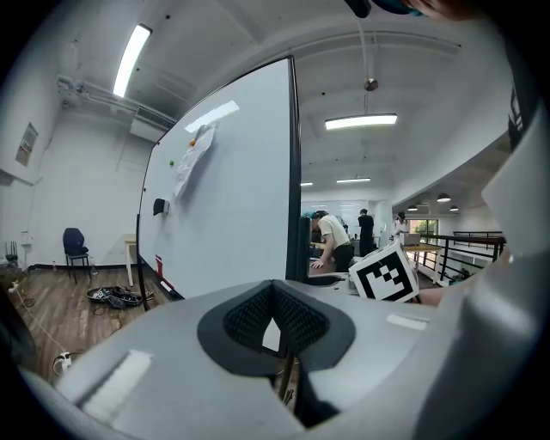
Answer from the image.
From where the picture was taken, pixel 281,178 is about 24.5cm away.
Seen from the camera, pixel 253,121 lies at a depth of 29.1cm.
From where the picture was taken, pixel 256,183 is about 27.1cm away.
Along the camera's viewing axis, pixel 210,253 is 32.4cm out.
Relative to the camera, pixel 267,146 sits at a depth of 26.5cm.
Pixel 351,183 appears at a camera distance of 475.1cm.
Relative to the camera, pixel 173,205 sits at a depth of 44.6cm.
